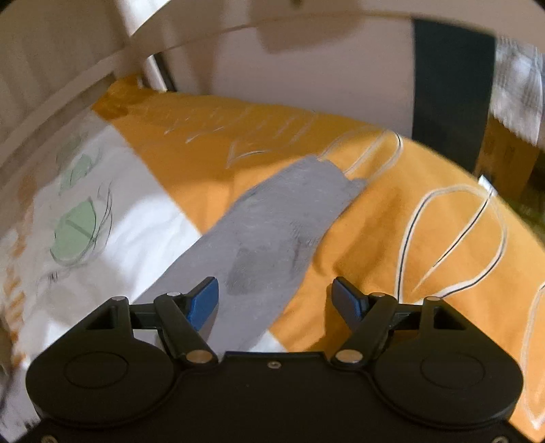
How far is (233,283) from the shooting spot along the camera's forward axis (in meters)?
0.16

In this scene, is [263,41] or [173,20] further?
[173,20]

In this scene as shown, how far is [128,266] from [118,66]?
0.90 m

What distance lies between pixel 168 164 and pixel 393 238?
0.839ft

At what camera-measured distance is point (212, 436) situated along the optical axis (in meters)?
0.03

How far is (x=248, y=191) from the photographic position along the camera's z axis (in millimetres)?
203

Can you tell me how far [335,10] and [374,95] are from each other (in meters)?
0.10

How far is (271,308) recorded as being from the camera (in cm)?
14.4

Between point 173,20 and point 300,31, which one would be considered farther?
point 173,20

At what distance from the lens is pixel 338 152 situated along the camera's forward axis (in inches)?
7.87

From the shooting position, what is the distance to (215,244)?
18.5 cm

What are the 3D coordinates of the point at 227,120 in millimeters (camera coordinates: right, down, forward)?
(-63, -135, 308)

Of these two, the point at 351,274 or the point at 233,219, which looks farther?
the point at 233,219

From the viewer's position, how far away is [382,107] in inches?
9.22

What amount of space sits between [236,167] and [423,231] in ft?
0.56

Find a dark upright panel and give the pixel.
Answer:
[453, 88]

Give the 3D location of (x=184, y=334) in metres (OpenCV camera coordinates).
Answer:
(-0.027, 0.032, 0.065)

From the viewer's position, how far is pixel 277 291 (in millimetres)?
148
